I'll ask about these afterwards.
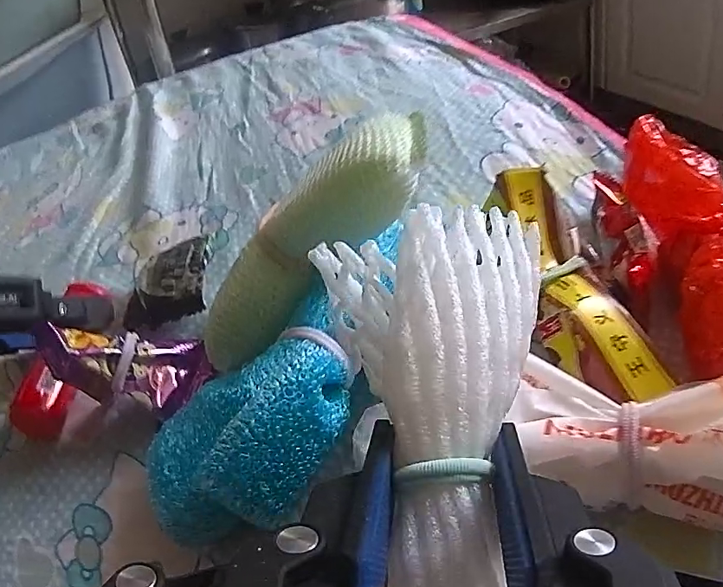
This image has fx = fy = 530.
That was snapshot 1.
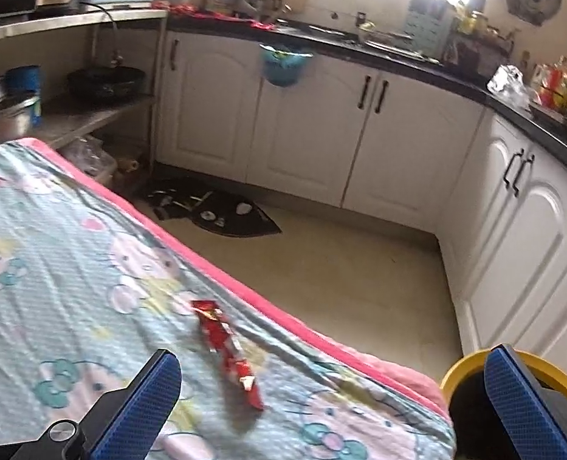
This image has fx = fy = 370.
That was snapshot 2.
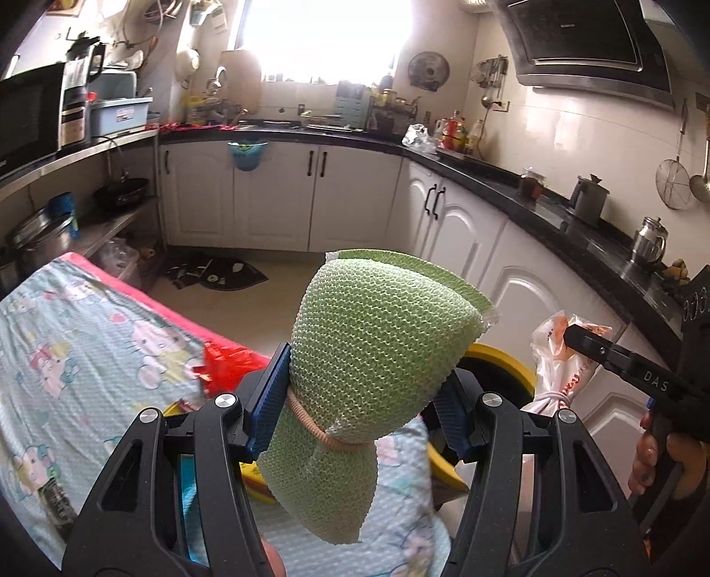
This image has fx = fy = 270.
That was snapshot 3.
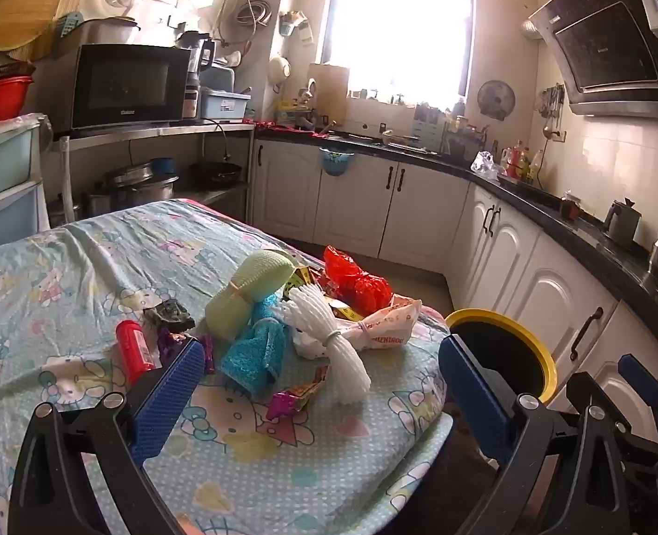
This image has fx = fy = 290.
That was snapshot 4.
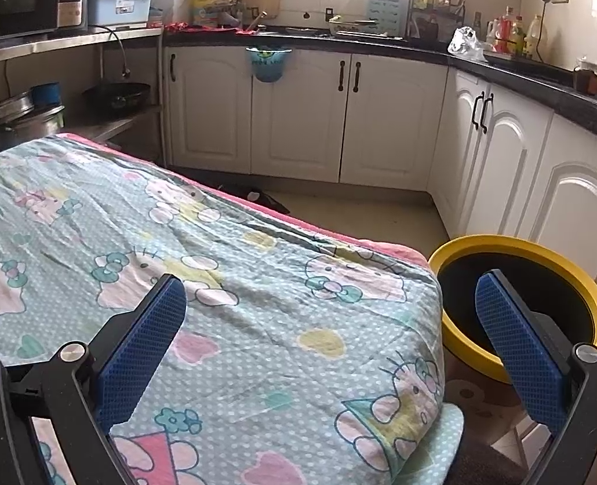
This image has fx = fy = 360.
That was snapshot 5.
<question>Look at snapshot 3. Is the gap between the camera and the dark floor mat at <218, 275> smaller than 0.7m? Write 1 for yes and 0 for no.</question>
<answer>0</answer>
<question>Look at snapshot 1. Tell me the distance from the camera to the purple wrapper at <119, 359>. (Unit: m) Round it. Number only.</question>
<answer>0.21</answer>
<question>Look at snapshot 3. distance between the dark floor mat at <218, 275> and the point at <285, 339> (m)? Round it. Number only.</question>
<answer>0.56</answer>
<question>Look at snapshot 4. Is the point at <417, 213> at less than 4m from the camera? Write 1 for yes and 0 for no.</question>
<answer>1</answer>
